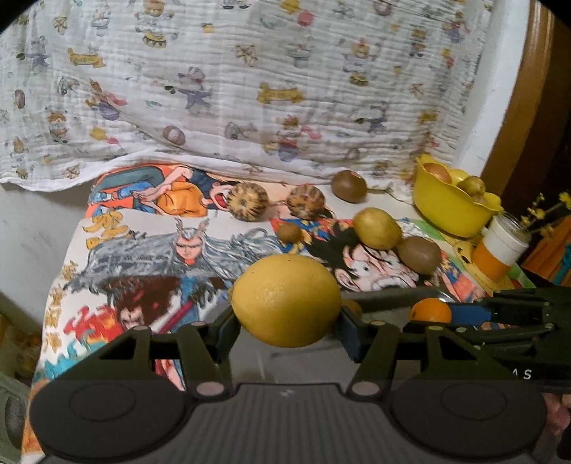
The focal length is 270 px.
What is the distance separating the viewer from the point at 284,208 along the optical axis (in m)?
0.395

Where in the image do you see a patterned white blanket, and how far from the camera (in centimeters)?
[250, 89], 32.2 centimeters

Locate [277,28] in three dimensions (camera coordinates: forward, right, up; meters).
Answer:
(0.271, -0.015, 0.302)

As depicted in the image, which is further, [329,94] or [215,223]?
[329,94]

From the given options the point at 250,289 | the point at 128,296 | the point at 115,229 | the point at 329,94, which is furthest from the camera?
the point at 329,94

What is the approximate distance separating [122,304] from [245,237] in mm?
166

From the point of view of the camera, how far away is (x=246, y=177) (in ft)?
1.343

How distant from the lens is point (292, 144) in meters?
0.397

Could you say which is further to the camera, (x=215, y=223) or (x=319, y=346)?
(x=215, y=223)

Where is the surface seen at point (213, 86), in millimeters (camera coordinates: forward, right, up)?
(305, -103, 222)

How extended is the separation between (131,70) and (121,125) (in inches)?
3.59

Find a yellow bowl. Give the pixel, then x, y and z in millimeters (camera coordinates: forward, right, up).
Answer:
[453, 211], at (404, 297, 66)

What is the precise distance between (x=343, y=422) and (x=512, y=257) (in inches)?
18.27

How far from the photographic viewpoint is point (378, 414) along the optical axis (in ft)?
0.161

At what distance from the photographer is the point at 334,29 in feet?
0.951

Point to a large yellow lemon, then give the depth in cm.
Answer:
[286, 301], 12.4 cm

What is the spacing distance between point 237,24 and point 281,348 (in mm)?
389

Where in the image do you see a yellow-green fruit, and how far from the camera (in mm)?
(377,228), 333 mm

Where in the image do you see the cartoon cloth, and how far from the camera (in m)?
(143, 246), 0.254 m

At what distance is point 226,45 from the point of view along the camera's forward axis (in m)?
0.271

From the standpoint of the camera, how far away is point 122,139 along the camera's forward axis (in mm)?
330

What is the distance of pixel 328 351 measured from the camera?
216mm
